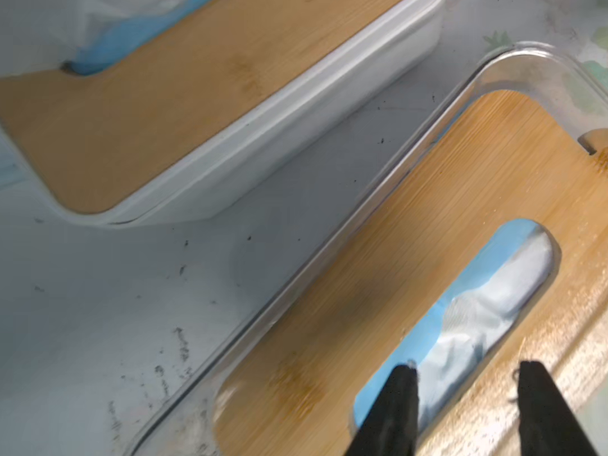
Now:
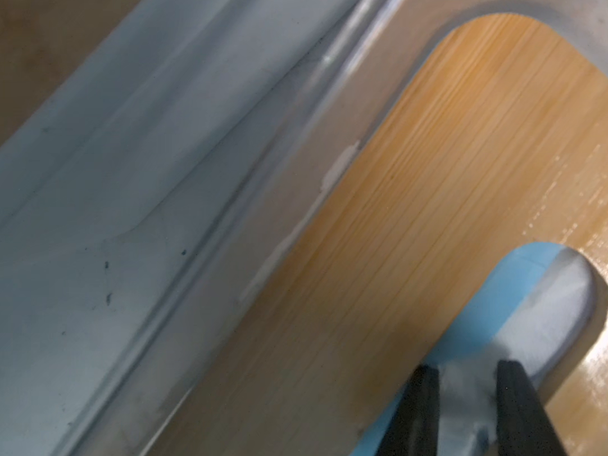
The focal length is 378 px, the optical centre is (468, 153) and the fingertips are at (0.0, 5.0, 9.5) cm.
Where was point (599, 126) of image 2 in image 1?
[557, 155]
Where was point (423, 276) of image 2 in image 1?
[453, 233]
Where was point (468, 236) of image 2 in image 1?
[483, 210]
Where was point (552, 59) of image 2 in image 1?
[534, 116]
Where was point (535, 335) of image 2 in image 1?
[515, 280]
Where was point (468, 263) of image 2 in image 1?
[480, 227]
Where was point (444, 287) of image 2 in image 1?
[464, 241]
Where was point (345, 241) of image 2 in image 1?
[410, 206]
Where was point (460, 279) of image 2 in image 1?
[475, 237]
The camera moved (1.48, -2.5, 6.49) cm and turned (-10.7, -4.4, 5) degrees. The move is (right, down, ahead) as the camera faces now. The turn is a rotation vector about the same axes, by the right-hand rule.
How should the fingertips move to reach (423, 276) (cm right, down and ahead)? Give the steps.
In image 1: (453, 233)
Lens distortion: small
With the camera's turn undone = (453, 233) rotated by (10.7, 4.4, -5) degrees = (486, 161)
Shift in y = 161 - 276 = -115 px
Pixels from centre = 161 - 153 = 8 px
Depth = (focal length * move down - pixels from centre * move ahead) / shift = (378 * (-2.5) - 8 * 6.49) / (-115) = (-945 - 51.92) / (-115) = -996.92 / (-115) = 8.7 cm
Right of the camera ≈ -1.0 cm
Down from the camera ≈ 2.6 cm
Offset = (right, down, depth) - fingertips = (-1.0, 2.6, 8.7) - (0.0, 5.0, 9.5) = (-1.0, -2.4, -0.8) cm
Between the fingers? no
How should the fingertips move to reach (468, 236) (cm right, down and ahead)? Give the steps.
In image 1: (483, 210)
Lens distortion: small
With the camera's turn undone = (483, 210) rotated by (10.7, 4.4, -5) degrees = (514, 136)
Shift in y = 136 - 236 = -100 px
Pixels from centre = 136 - 153 = -17 px
Depth = (focal length * move down - pixels from centre * move ahead) / shift = (378 * (-2.5) - (-17) * 6.49) / (-100) = (-945 - (-110.33)) / (-100) = -834.67 / (-100) = 8.3 cm
Right of the camera = (x - centre x) * depth / focal length = (468 - 468) * 8.3 / 378 = 0.0 cm
Down from the camera = (y - centre y) * depth / focal length = (236 - 153) * 8.3 / 378 = 1.8 cm
Offset = (right, down, depth) - fingertips = (0.0, 1.8, 8.3) - (0.0, 5.0, 9.5) = (0.0, -3.2, -1.2) cm
Between the fingers? no
